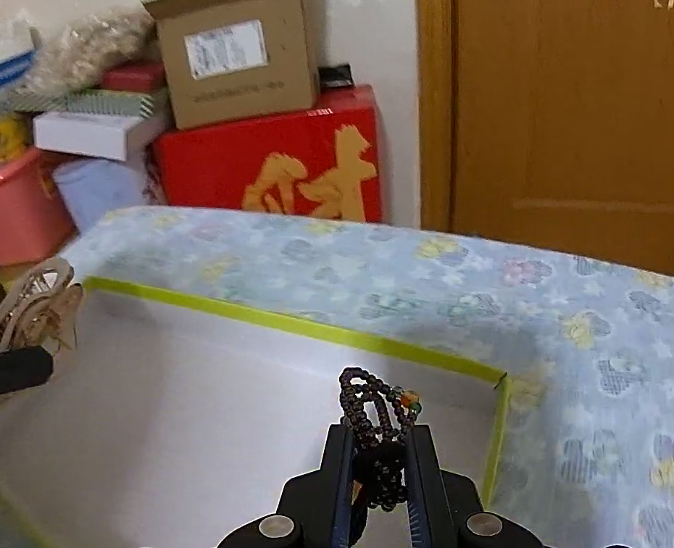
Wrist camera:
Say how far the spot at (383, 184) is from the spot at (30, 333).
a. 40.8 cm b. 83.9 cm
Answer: b
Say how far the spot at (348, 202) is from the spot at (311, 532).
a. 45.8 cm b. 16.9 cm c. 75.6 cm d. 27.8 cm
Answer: c
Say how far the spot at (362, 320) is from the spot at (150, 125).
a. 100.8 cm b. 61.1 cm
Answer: b
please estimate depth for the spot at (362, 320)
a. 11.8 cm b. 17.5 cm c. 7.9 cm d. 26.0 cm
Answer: d
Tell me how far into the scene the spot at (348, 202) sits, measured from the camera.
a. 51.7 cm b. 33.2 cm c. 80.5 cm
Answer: c
